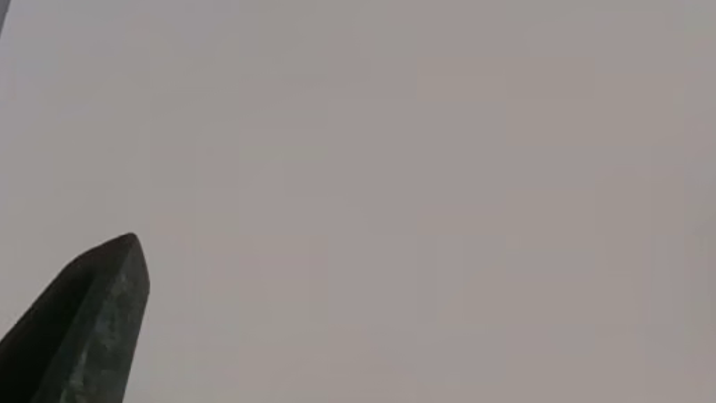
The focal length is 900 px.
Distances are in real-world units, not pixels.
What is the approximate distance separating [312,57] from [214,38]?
0.050m

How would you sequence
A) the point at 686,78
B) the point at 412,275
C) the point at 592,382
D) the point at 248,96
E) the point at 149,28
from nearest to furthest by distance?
the point at 592,382
the point at 412,275
the point at 686,78
the point at 248,96
the point at 149,28

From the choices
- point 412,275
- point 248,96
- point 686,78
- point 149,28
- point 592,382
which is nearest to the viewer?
point 592,382

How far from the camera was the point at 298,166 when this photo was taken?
0.375m

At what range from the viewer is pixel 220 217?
36.7 centimetres

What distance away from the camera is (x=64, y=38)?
1.453ft

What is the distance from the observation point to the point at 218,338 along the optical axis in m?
0.335

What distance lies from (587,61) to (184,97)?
0.176 m

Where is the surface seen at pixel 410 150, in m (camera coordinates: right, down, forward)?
(0.022, -0.020, 0.370)

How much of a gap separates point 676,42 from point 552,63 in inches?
2.08

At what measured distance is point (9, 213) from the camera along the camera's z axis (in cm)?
38.6

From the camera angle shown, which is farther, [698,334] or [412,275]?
[412,275]

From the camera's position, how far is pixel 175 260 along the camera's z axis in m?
0.359

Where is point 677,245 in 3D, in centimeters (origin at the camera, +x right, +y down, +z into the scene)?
(11.8, 1.6, 32.4)

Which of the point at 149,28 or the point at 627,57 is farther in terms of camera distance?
the point at 149,28

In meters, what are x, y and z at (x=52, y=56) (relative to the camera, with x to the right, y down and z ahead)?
(-0.142, -0.067, 0.438)

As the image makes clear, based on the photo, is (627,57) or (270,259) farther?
(627,57)

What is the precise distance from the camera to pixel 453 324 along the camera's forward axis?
1.055ft

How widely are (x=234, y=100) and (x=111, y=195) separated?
6.6 cm

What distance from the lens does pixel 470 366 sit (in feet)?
1.021

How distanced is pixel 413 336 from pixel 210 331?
77mm

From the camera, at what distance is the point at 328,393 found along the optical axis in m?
0.314

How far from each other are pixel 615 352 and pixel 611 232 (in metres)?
0.049
